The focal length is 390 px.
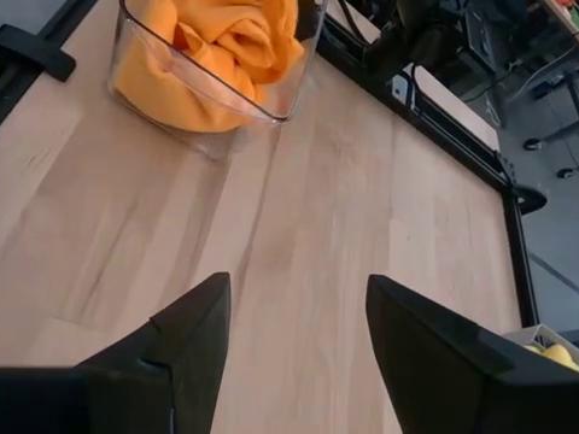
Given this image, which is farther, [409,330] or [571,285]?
[571,285]

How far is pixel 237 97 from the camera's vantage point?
1.023 feet

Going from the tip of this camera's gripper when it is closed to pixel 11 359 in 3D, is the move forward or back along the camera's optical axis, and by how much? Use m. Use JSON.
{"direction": "forward", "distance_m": 0.124}

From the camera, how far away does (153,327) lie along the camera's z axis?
0.069m

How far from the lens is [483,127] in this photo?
2.638ft

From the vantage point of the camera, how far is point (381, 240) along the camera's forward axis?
1.643 feet

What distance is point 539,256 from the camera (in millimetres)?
2775

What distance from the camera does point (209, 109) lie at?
338mm

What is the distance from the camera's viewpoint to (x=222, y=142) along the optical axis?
1.320ft

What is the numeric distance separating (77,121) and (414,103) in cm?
51.4

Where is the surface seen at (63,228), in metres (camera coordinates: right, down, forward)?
(-0.169, 0.009, 0.280)

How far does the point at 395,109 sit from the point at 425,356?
0.610 metres

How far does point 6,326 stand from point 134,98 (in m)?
0.205

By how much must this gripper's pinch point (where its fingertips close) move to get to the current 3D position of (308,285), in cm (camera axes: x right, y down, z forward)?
(1.5, 5.0, 29.3)

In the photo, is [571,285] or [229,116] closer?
[229,116]

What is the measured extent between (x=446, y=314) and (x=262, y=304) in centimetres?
29.2

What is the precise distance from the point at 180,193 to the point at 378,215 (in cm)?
27.0

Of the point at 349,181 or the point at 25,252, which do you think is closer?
the point at 25,252

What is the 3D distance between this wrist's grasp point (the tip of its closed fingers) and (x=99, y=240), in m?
0.238

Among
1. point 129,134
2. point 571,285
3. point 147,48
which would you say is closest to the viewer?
point 147,48

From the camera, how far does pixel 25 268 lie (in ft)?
0.841

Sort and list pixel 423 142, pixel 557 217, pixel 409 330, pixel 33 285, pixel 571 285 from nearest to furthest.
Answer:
1. pixel 409 330
2. pixel 33 285
3. pixel 423 142
4. pixel 571 285
5. pixel 557 217

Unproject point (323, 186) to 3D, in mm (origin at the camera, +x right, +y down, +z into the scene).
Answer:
(40, -37, 474)

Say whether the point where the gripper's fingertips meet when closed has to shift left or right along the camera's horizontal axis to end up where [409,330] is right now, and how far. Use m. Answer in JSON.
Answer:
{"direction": "right", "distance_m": 0.021}

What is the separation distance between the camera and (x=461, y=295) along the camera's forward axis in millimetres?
562

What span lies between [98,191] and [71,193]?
2.0cm

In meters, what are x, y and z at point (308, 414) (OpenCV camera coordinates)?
(0.016, 0.175, 0.347)
